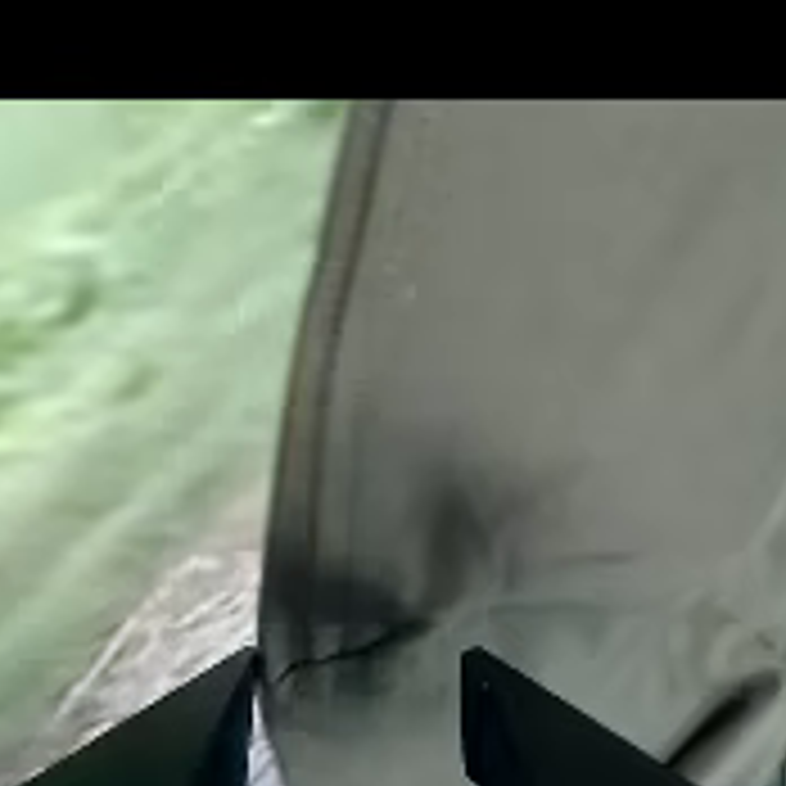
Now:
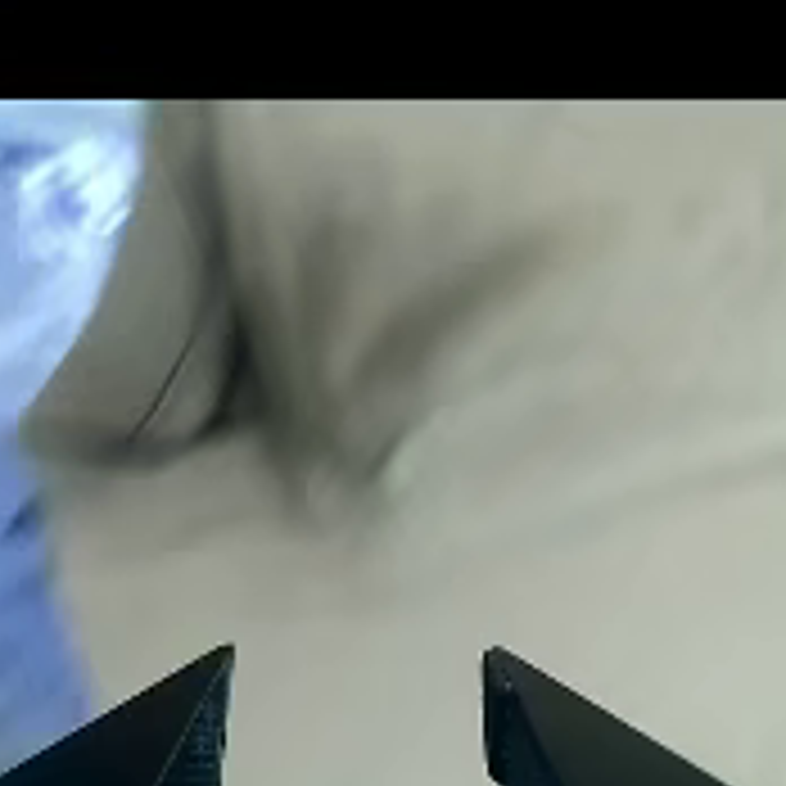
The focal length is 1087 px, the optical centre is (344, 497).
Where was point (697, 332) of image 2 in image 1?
out of view
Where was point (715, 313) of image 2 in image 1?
out of view
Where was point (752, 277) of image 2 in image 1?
out of view
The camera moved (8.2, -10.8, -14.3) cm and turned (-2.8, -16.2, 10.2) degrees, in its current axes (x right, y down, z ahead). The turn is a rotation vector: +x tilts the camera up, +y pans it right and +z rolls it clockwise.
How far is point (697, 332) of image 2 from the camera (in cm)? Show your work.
Same point in image 1: out of view, so can't triangulate
Depth: about 30.6 cm
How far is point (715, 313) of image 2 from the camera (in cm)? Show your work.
Same point in image 1: out of view, so can't triangulate
Depth: about 30.5 cm
